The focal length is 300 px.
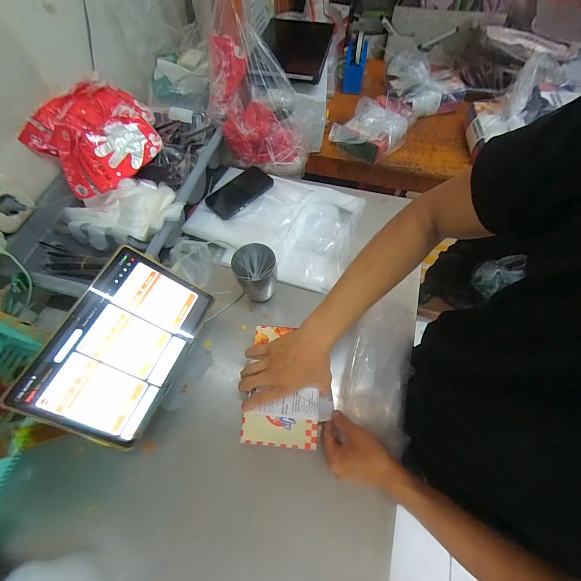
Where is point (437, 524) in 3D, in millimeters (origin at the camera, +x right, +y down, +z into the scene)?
(164, 261, 333)

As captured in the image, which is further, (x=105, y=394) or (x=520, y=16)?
(x=520, y=16)

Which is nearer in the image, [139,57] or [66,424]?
[66,424]

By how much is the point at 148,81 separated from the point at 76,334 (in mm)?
664

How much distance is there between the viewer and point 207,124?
72.5cm

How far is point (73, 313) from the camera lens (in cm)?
42.2

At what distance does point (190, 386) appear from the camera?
517 millimetres

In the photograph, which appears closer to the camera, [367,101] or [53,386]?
[53,386]

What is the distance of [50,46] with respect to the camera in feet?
1.96

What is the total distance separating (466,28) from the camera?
2.820ft

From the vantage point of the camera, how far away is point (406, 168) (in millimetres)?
758

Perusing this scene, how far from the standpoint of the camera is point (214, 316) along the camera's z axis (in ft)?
1.88

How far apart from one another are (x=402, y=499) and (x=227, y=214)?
58.2 centimetres

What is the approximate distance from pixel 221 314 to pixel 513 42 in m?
0.97

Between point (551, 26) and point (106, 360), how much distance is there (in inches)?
60.71

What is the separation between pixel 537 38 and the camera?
2.480ft

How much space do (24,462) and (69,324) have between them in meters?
0.25

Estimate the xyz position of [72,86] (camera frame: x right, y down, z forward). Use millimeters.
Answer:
(-475, -444, 651)

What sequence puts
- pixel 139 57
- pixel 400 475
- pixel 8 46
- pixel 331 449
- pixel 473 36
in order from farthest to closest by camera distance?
pixel 473 36 > pixel 139 57 > pixel 8 46 > pixel 331 449 > pixel 400 475

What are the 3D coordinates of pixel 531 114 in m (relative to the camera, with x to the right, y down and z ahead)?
(0.571, -0.418, 0.710)

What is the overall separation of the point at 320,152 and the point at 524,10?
30.67 inches

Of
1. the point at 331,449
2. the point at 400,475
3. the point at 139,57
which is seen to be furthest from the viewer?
the point at 139,57

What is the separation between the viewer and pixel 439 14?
880mm
